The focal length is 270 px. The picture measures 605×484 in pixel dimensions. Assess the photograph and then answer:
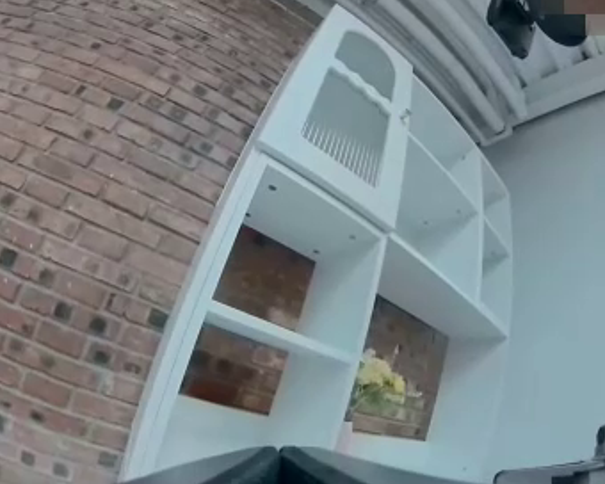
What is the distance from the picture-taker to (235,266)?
26.20 inches

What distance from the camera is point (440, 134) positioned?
944 mm

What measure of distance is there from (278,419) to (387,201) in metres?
0.499

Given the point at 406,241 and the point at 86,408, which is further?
the point at 406,241

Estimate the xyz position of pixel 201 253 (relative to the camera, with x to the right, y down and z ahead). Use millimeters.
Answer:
(-135, 12, 349)

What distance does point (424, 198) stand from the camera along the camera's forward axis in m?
0.847

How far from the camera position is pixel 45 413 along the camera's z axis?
34.1cm

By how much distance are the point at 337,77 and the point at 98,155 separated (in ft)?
1.885

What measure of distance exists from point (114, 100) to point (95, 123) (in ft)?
0.296

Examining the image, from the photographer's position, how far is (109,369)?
448mm

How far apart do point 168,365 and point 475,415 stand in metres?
0.975

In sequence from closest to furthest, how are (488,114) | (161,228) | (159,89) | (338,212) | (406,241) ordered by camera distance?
(338,212), (161,228), (159,89), (406,241), (488,114)

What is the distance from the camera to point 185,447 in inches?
15.91

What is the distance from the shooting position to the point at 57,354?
0.398 m

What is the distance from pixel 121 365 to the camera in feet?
1.523

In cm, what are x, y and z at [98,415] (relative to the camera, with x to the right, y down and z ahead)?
(-44.3, 35.3, 40.1)

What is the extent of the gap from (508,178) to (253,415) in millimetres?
1842

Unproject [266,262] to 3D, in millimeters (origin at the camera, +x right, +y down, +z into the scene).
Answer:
(-97, 53, 713)

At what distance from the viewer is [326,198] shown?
1.529 ft

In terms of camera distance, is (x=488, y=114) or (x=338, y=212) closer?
(x=338, y=212)

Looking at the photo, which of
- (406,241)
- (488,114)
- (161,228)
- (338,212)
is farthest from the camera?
(488,114)

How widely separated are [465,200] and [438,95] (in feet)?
3.280

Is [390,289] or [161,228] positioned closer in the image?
[161,228]
